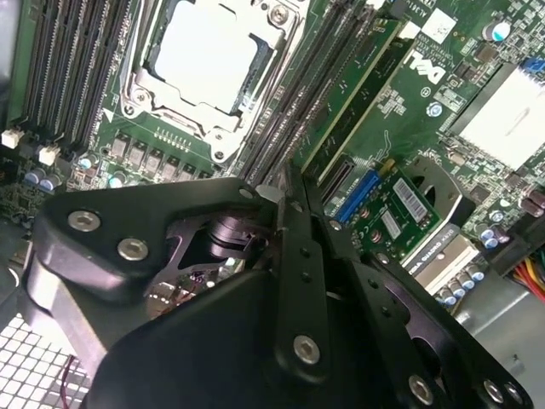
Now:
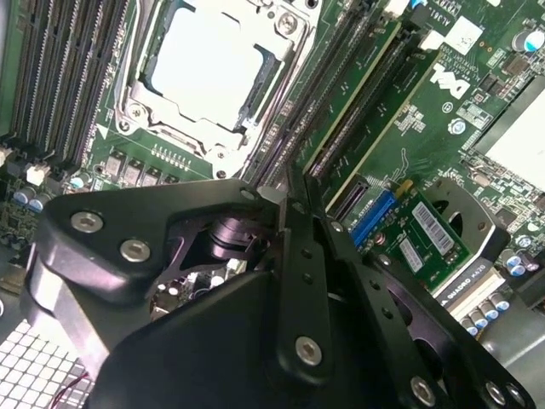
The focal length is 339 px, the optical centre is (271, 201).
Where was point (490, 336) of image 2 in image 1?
[467, 306]
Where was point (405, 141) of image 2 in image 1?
[388, 123]
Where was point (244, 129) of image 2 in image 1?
[240, 112]
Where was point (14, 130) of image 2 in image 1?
[26, 114]
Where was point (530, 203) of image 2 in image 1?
[502, 180]
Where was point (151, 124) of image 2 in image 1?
[154, 108]
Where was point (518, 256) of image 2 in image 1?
[491, 230]
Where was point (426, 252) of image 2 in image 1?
[403, 221]
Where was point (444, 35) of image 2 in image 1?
[421, 25]
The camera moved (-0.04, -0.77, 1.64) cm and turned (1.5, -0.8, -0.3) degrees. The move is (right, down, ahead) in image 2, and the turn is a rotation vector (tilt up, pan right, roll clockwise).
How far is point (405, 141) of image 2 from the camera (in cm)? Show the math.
In image 1: (388, 123)
Lens distortion: small
Without the rotation = (388, 123) rotated by (-1.5, 0.8, 0.3) degrees = (393, 133)
Parallax in x = 393 - 405 = -12 px
Pixels from centre = 393 - 271 = 122 px
Depth = (focal length × move right - pixels from centre × move ahead) / parallax = (339 × (-0.04) - 122 × 1.64) / (-12) = (-13.56 - 200.08) / (-12) = -213.64 / (-12) = 17.8 cm
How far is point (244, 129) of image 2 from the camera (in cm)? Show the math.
In image 1: (240, 112)
Lens distortion: small
Without the rotation = (240, 112) rotated by (-1.5, 0.8, 0.3) degrees = (245, 121)
Parallax in y = 121 - 129 = -8 px, too small to triangulate
Depth ≈ 17.0 cm
